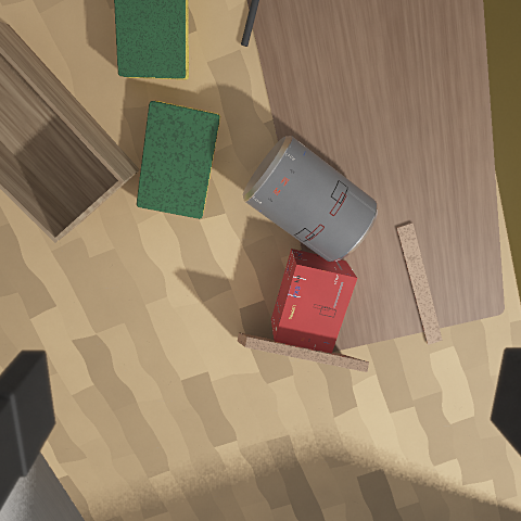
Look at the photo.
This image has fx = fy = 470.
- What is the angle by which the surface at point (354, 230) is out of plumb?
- approximately 82 degrees
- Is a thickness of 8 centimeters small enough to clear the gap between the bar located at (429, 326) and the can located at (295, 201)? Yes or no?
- no
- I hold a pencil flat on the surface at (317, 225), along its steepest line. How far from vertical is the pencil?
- approximately 73 degrees
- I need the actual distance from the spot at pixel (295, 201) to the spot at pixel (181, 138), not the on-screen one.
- approximately 13 centimeters
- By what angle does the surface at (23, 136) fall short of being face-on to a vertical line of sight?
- approximately 0 degrees
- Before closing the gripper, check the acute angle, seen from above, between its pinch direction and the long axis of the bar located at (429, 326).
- approximately 70 degrees
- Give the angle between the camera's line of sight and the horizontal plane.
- approximately 71 degrees
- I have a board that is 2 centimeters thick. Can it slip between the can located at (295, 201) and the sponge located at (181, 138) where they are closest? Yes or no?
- yes
